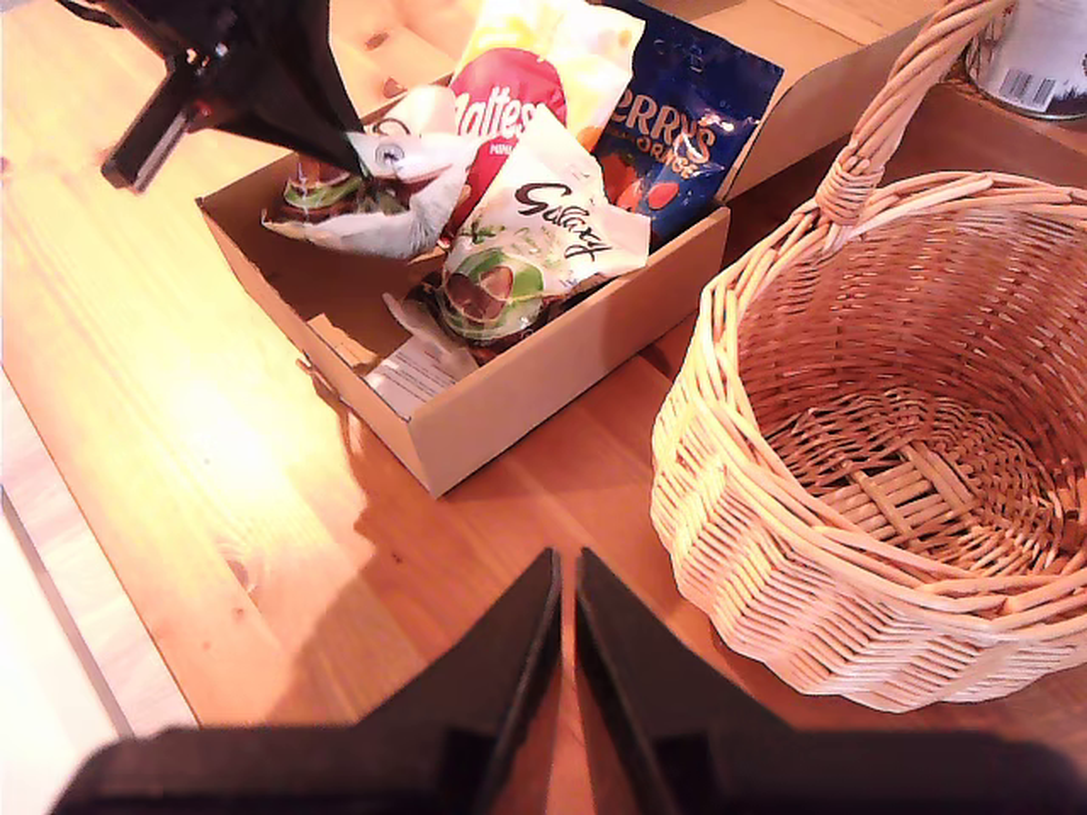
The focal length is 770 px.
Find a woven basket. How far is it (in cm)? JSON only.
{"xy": [870, 445], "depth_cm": 37.1}
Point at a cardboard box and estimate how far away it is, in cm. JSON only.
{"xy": [330, 309], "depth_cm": 45.2}
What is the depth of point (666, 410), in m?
0.30
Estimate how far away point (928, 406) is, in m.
0.38
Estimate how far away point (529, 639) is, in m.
0.10
